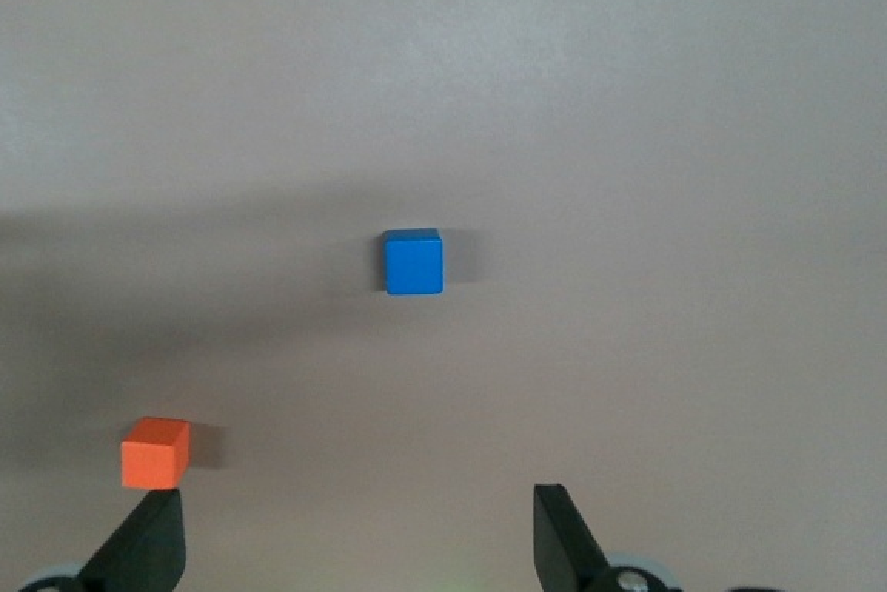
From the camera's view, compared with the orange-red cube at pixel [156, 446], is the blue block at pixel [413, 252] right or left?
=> right
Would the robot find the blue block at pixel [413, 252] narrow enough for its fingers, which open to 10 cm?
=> Yep.
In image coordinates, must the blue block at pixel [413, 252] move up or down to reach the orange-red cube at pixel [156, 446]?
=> down
